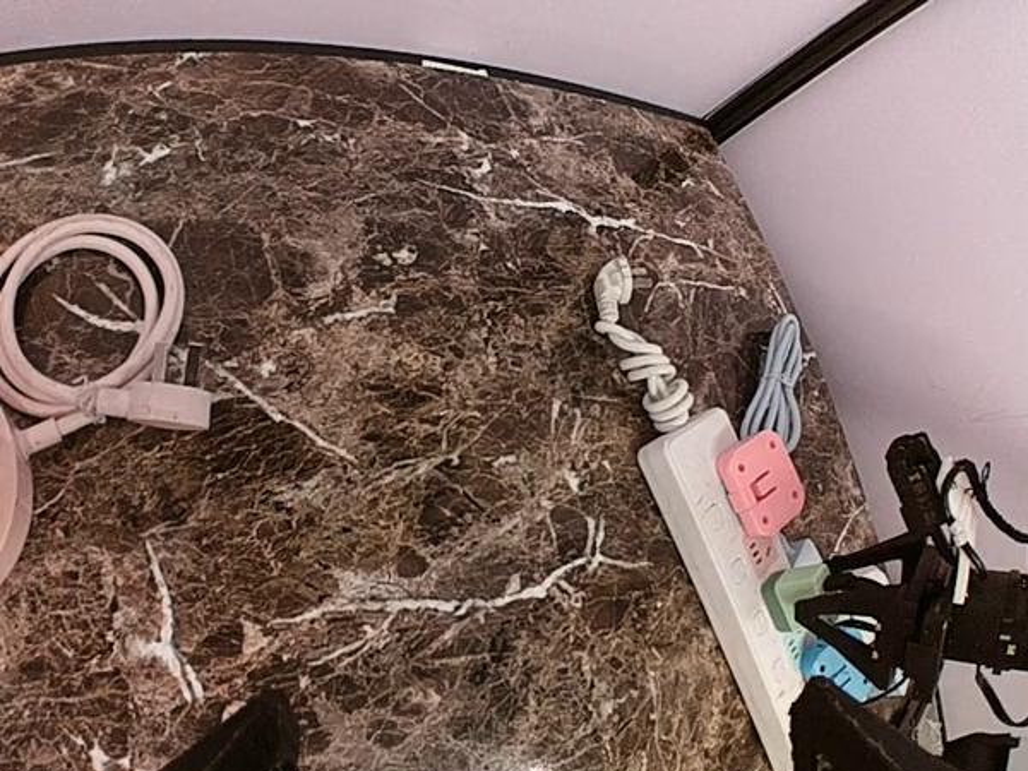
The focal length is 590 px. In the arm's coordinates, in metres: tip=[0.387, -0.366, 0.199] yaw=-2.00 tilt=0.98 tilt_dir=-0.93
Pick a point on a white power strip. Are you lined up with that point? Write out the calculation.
White power strip: at (729, 564)
Spot straight below the gripper: (306, 668)
Offset right in the image ≈ 0.254 m
Offset up in the image ≈ 0.062 m
Image right, in the arm's axes = (cos(yaw), sin(yaw)) = (cos(-2.00), sin(-2.00)) = (-0.416, -0.909)
Image up, in the arm's axes = (-sin(yaw), cos(yaw)) = (0.909, -0.416)
Move = offset right × image right + offset up × image up = 0.254 × (-0.416, -0.909) + 0.062 × (0.909, -0.416) = (-0.049, -0.257) m
Goal = tip + move = (0.387, -0.366) + (-0.049, -0.257) = (0.338, -0.623) m
Distance to move = √((-0.049)² + (-0.257)²) = 0.262 m
Lined up (within 0.02 m)? 0.262 ≥ 0.02, so no
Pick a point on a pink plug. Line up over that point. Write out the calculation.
Pink plug: at (756, 470)
Spot straight below the gripper: (306, 668)
Offset right in the image ≈ 0.266 m
Offset up in the image ≈ 0.123 m
Image right, in the arm's axes = (cos(yaw), sin(yaw)) = (cos(-2.00), sin(-2.00)) = (-0.416, -0.909)
Image up, in the arm's axes = (-sin(yaw), cos(yaw)) = (0.909, -0.416)
Move = offset right × image right + offset up × image up = 0.266 × (-0.416, -0.909) + 0.123 × (0.909, -0.416) = (0.001, -0.293) m
Goal = tip + move = (0.387, -0.366) + (0.001, -0.293) = (0.388, -0.659) m
Distance to move = √(0.001² + (-0.293)²) = 0.293 m
Lined up to begin with (within 0.02 m)? 0.293 ≥ 0.02, so no
